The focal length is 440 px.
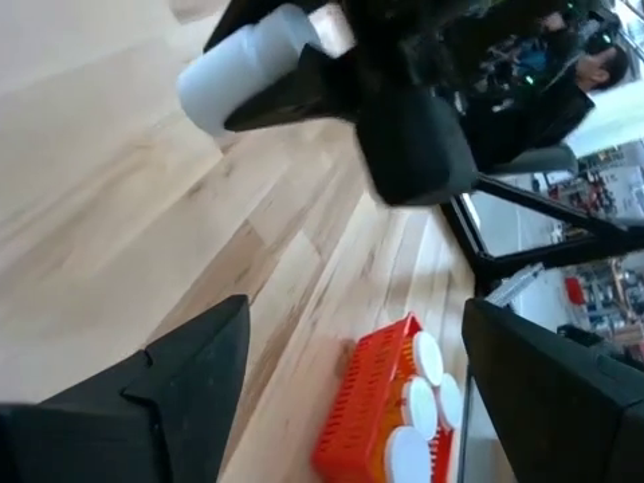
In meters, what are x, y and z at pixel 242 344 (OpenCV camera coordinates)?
(-0.018, 0.023, 0.098)

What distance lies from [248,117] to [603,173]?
15.121 ft

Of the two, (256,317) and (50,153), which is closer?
(50,153)

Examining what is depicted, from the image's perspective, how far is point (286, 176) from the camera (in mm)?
380

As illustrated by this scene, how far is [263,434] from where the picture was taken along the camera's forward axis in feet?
0.926

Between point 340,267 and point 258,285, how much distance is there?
11.6 cm

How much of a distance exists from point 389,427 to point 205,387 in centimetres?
26.5

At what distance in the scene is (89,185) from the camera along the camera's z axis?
22.8 cm

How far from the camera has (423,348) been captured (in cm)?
34.7

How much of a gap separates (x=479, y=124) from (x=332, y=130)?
1.789 m

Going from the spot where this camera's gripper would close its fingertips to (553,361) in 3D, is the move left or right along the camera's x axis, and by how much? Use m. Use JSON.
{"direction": "right", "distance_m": 0.028}

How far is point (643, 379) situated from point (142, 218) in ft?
0.795

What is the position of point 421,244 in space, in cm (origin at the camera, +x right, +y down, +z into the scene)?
(13.8, 0.5, 60.0)

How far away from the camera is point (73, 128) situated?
0.752 feet

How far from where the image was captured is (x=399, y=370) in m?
0.327

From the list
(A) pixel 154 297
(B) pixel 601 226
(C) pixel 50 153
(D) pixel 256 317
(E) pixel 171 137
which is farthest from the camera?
(B) pixel 601 226

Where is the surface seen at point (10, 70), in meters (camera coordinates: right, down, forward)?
(-0.152, -0.083, 0.210)

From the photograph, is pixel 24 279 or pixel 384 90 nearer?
pixel 384 90

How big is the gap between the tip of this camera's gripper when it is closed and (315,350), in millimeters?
251

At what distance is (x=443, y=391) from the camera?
36.1cm

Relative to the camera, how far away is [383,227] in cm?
51.5

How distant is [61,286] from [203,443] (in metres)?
0.164

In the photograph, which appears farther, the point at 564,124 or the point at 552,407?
the point at 564,124

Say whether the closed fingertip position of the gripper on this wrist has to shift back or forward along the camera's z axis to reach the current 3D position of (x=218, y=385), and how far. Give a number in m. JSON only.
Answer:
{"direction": "back", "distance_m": 0.026}

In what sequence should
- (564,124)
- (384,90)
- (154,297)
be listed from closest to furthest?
(384,90)
(154,297)
(564,124)

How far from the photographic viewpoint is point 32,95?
0.710 feet

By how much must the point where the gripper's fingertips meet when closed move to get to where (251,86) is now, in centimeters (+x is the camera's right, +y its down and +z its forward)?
(-4.4, -9.3, 9.6)
